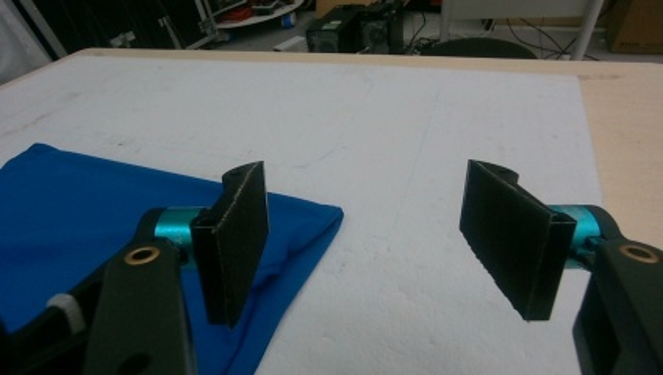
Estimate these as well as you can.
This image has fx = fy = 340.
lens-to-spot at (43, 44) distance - 63 inches
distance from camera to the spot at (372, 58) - 17 inches
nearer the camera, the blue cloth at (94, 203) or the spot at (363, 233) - the spot at (363, 233)
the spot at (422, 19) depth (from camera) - 87 inches
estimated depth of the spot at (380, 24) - 64 inches
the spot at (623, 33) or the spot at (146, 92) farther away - the spot at (623, 33)
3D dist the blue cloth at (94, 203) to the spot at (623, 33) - 88 inches
